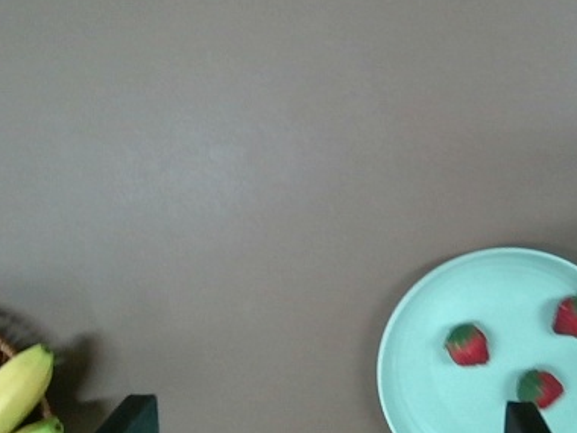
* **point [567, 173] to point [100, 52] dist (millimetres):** 383
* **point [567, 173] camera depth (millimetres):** 430
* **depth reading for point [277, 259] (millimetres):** 485
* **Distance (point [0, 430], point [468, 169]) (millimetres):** 402
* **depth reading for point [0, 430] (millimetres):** 466
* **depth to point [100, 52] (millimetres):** 495
